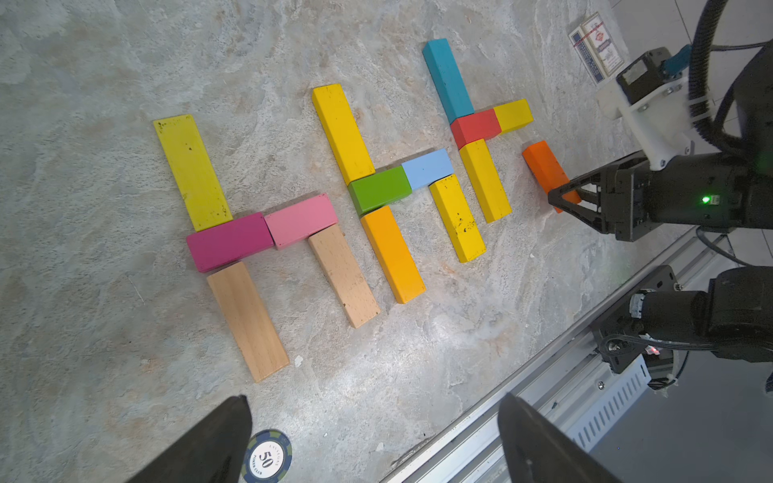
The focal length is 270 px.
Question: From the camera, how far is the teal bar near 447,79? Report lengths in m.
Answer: 0.319

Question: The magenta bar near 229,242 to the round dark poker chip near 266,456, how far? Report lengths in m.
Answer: 0.166

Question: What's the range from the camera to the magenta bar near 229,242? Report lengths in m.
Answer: 0.222

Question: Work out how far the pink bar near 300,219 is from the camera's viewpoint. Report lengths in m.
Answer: 0.246

